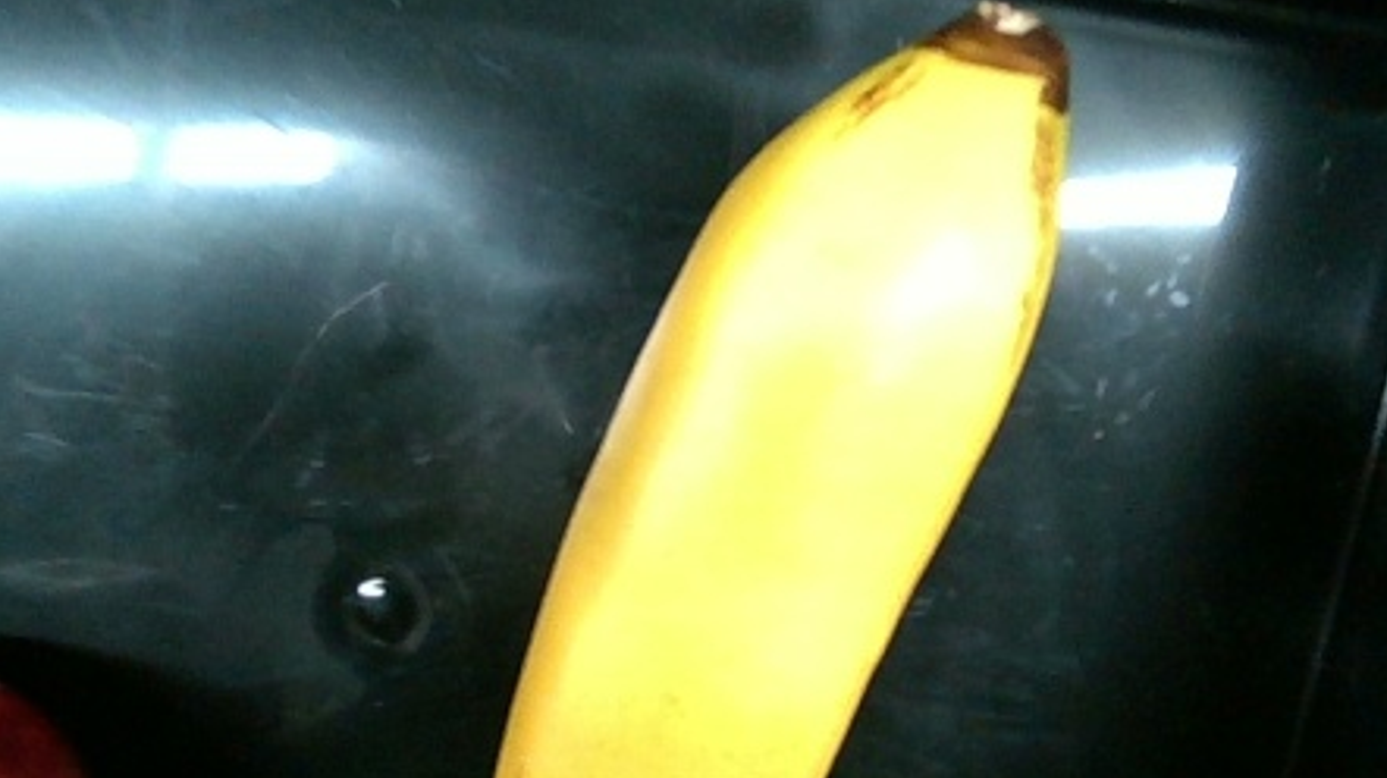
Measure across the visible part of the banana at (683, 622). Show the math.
True span ≈ 3.4 cm
Edge pixels: (552, 578), (866, 685)
Span in the image = √((866 − 552)² + (685 − 578)²) = 332 px
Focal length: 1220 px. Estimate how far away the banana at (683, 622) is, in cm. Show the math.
Depth = focal length × true span ÷ span in the image = 1220 × 3.4 ÷ 332 = 12.5 cm
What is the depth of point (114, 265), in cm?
18.6
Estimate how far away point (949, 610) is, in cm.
19.5
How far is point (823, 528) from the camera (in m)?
0.117
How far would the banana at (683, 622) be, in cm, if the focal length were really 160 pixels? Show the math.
Depth = focal length × true span ÷ span in the image = 160 × 3.4 ÷ 332 = 1.6 cm
